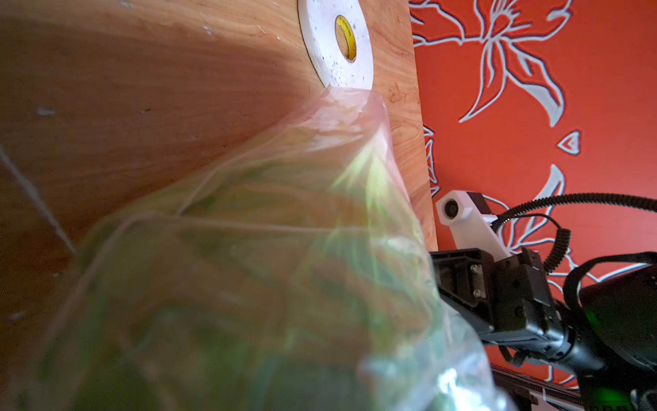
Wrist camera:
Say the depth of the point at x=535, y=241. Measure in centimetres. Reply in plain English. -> 52.6 centimetres, roughly.
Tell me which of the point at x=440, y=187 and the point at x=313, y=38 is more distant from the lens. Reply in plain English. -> My answer is the point at x=440, y=187.
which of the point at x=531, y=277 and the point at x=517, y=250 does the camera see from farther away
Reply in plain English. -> The farther one is the point at x=517, y=250.
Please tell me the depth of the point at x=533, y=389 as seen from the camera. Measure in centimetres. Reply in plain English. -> Estimated at 58.4 centimetres.
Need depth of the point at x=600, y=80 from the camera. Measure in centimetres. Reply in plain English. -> Somewhere near 41.2 centimetres.
